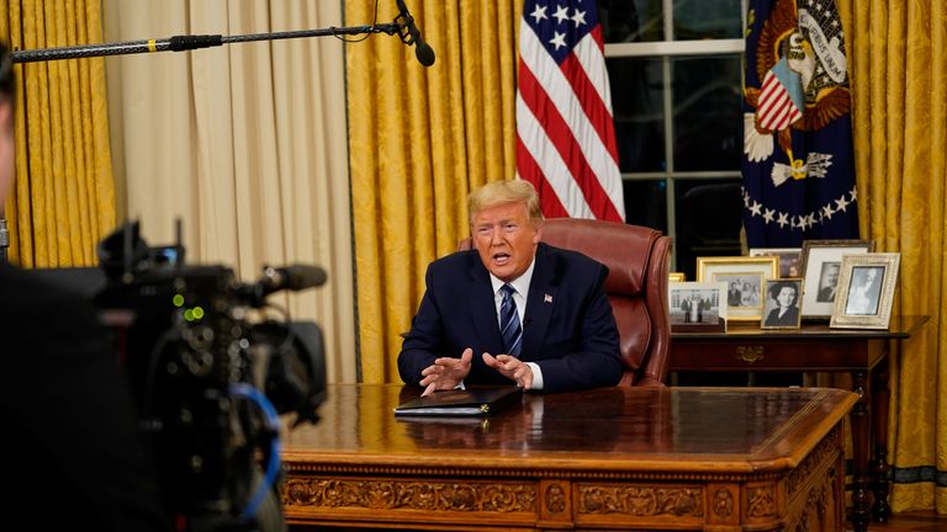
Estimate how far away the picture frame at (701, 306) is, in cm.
479.7
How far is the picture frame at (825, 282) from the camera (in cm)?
489.5
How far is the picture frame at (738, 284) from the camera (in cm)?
494.1
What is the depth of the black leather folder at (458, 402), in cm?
313.9
